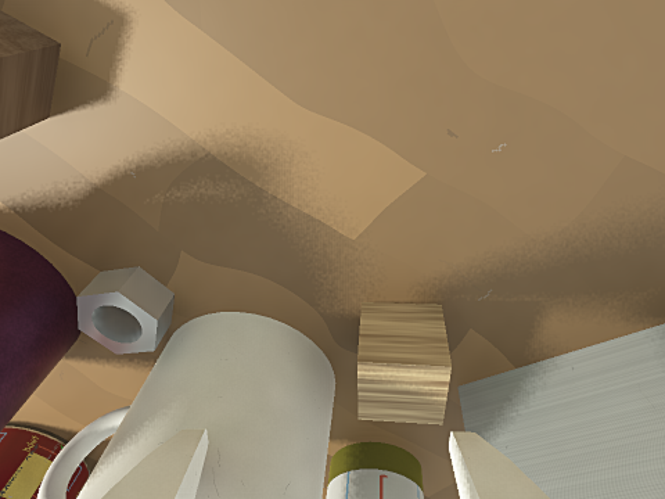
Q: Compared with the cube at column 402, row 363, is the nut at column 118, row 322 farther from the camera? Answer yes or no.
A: yes
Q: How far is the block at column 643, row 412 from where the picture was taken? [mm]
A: ~147 mm
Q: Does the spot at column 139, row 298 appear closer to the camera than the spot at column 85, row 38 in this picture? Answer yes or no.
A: no
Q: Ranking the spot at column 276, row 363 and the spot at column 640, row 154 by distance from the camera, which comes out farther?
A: the spot at column 276, row 363
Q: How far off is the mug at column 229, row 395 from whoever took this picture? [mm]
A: ~151 mm
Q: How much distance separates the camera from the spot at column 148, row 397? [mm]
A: ~157 mm
